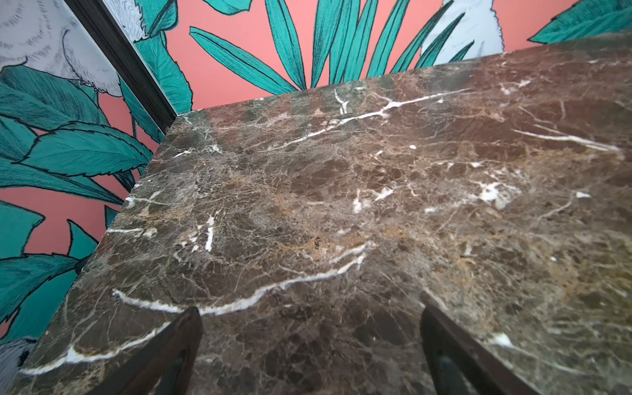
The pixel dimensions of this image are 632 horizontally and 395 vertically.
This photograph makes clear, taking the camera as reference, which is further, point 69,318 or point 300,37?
point 300,37

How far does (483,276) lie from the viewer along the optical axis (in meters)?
0.161

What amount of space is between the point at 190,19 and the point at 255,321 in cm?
39.1

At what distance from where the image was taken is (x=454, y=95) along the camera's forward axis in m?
0.302

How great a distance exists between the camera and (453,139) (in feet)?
0.823

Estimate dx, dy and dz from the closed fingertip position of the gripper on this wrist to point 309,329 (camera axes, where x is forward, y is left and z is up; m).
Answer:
(0.065, 0.000, -0.042)

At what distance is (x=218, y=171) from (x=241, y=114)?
12.4 cm

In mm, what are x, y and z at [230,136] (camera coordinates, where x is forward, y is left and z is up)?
(332, 120, 77)

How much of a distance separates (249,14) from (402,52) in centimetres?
24.8

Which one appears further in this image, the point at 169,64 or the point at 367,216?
the point at 169,64

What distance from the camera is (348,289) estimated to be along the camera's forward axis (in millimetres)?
171

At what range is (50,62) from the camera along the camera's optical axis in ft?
0.864

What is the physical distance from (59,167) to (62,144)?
2.7 cm

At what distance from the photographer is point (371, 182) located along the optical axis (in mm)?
233

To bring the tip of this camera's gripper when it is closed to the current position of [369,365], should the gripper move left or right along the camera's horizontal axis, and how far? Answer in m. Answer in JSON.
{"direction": "right", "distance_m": 0.038}

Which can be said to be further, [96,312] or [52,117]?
[52,117]

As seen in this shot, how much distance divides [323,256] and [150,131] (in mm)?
388

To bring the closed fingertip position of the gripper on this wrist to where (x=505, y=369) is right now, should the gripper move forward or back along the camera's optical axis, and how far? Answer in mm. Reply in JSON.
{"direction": "back", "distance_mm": 32}

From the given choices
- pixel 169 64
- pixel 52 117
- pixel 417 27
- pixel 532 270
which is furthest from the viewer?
pixel 169 64

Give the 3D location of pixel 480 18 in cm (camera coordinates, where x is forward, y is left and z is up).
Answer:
(33.4, -25.6, 24.4)

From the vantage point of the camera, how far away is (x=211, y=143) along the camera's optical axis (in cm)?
32.8

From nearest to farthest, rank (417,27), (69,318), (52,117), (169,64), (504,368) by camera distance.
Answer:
(504,368) → (69,318) → (52,117) → (417,27) → (169,64)

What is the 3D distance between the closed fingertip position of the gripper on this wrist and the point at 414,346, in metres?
0.094

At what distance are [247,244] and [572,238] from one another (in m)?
0.261

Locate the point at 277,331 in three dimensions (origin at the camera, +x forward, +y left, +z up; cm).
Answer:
(16.1, 2.4, -9.5)

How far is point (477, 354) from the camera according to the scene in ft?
0.221

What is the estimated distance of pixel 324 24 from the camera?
339 mm
